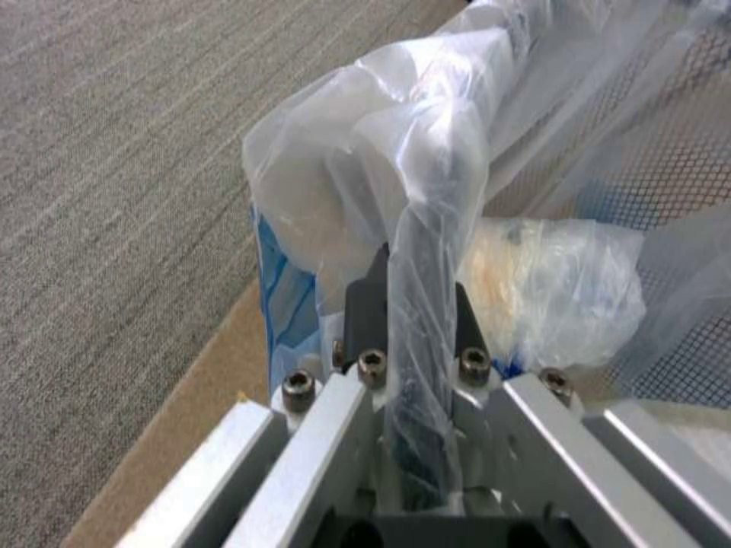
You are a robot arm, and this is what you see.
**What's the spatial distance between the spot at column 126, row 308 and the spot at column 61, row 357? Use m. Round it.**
Approximately 0.08 meters.

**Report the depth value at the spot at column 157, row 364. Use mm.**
About 457 millimeters from the camera.

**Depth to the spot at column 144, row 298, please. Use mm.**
485 millimeters.

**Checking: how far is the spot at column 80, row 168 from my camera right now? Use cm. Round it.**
Approximately 54 centimeters.

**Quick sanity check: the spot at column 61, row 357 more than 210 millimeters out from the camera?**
yes

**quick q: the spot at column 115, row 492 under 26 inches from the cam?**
yes

